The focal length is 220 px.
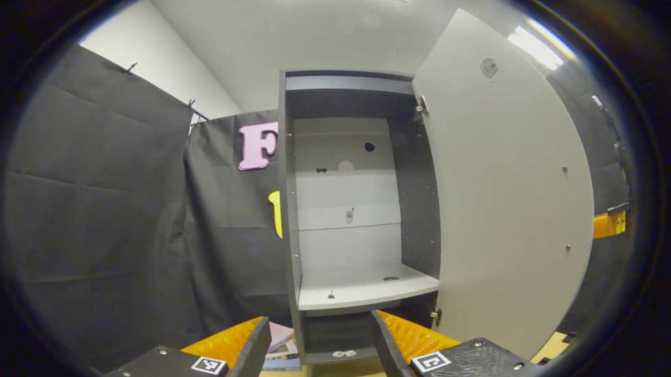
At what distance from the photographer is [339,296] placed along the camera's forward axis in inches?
17.90

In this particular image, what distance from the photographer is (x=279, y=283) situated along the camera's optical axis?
0.92 meters

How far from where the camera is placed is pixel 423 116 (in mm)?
541

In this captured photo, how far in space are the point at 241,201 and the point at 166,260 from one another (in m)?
0.55

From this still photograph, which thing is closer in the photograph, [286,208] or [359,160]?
[286,208]

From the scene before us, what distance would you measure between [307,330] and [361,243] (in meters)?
0.40

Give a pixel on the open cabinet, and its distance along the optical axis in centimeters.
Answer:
(353,228), 73.9 centimeters

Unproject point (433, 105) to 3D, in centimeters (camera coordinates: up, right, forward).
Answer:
(24.9, 26.1, 47.7)

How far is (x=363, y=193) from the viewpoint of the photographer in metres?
0.77

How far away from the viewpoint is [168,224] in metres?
0.82

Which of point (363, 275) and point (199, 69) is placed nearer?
point (363, 275)

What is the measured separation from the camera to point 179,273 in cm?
78.3

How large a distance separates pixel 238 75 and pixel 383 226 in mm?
2581

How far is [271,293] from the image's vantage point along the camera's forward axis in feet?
2.96

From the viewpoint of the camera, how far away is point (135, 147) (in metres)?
0.66

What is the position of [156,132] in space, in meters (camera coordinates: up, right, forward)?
(0.384, -0.956, 0.815)

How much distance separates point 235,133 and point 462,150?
1229 mm

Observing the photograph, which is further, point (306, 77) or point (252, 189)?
point (252, 189)
